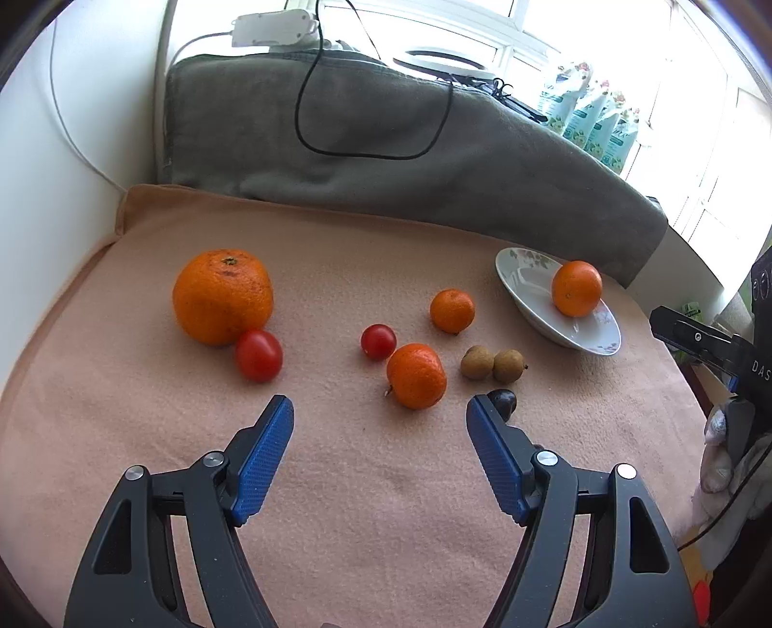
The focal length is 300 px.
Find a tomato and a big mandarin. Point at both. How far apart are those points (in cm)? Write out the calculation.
Tomato: at (258, 351), depth ≈ 16.7 cm
Big mandarin: at (414, 369), depth ≈ 16.7 cm
Gap in the image plane ≈ 9.3 cm
Depth gap = 16.7 − 16.7 = 0.0 cm
Distance = √(gap in the image plane² + depth gap²) = √(9.3² + 0.0²) = 9.3 cm
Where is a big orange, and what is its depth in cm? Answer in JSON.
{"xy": [223, 293], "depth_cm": 16.1}
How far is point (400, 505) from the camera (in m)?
0.136
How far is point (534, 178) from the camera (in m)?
0.307
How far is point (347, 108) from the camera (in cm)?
24.7
